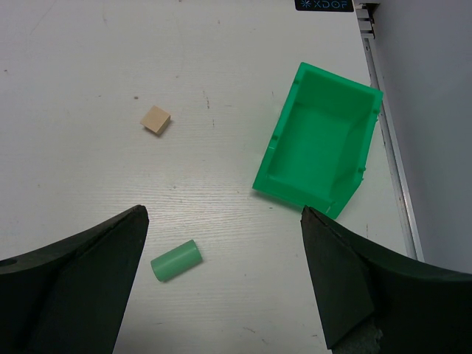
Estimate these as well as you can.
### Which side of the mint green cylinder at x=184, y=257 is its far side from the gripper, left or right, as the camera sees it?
Left.

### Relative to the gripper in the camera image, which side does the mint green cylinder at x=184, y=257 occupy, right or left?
Left.

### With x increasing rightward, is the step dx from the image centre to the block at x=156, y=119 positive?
No.

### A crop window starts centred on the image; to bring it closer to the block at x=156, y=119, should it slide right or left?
Left.

